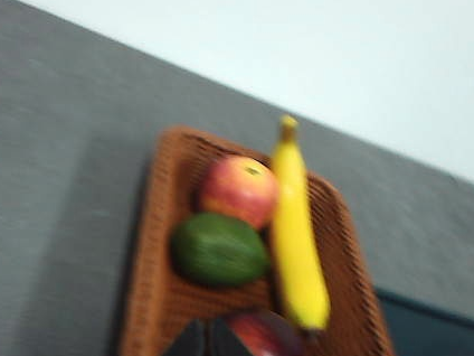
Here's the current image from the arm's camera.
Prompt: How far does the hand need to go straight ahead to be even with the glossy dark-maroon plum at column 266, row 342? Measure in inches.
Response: That'd be 6.5 inches.

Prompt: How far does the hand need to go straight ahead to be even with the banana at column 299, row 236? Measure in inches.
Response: That'd be 11.6 inches.

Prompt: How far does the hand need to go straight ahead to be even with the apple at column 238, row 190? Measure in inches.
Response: That'd be 11.6 inches.

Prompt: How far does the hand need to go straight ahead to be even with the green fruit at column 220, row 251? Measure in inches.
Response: That'd be 9.5 inches.

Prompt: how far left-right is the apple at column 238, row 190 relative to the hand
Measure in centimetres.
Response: 2.5 centimetres right, approximately.

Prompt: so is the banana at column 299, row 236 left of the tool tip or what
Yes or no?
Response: no

